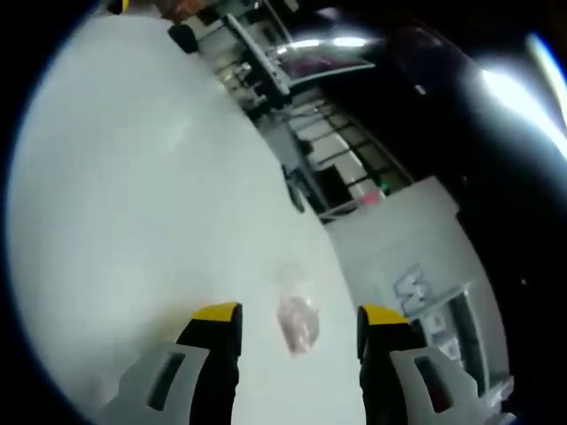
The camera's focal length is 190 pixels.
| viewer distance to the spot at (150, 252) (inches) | 3.7 |
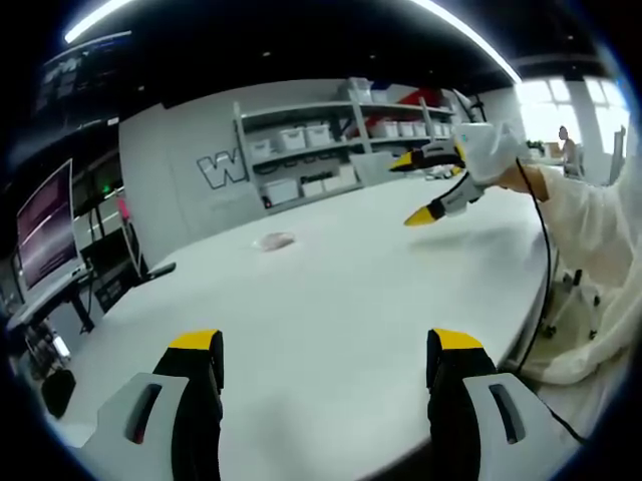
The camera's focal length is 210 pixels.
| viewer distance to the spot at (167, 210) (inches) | 83.9 |
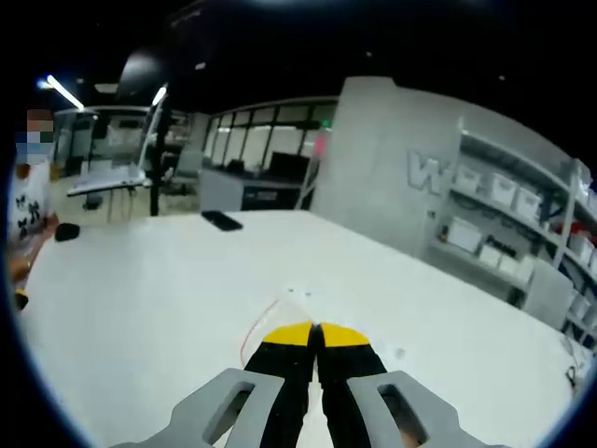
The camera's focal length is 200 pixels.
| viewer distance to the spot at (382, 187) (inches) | 94.5 |
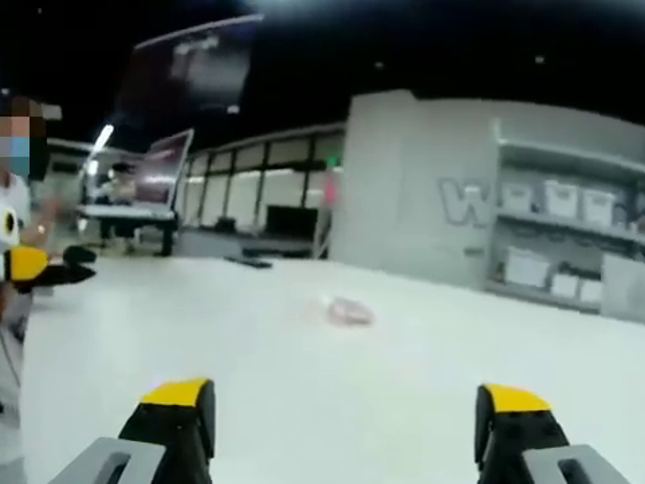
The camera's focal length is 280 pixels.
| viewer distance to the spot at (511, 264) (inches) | 77.4 |
